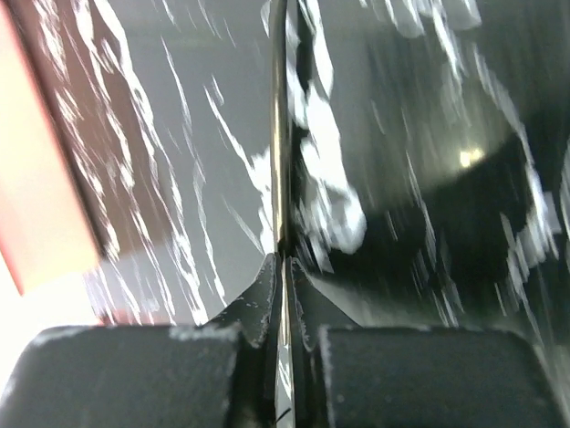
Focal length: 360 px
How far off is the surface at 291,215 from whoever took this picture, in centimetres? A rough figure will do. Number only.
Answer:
14
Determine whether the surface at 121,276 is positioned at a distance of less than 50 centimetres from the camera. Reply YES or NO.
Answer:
YES
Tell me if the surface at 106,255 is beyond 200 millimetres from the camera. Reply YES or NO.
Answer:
YES
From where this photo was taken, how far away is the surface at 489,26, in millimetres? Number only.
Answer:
77
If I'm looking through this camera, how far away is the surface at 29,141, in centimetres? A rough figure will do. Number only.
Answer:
35
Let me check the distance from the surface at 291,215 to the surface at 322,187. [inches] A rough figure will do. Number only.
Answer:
1
